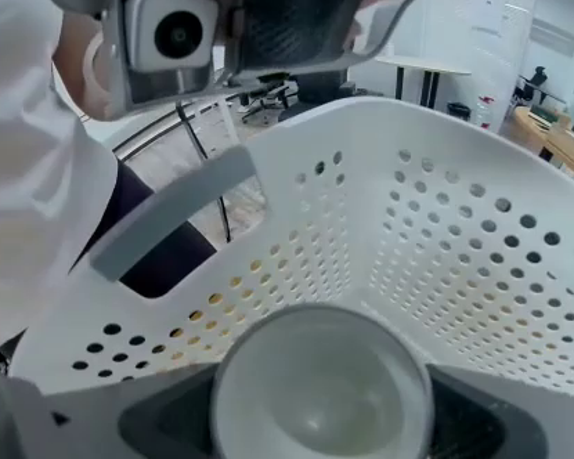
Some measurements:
Which one is deeper in the image, the spot at pixel [477, 161] or the spot at pixel [316, 166]?

spot at pixel [316, 166]

How far away does the spot at pixel [227, 161] sit from the point where this was shot? Give it in centimetres.

9.5

Between the spot at pixel [226, 324] and the spot at pixel [360, 93], which is at greater depth?

spot at pixel [360, 93]

Compute the depth of the basket wall at [493, 245] in camera coordinates. Give it in centimetres.

8.8

Please report the distance between the lens and the spot at pixel [303, 159]. Give it in centimetres.

11.7

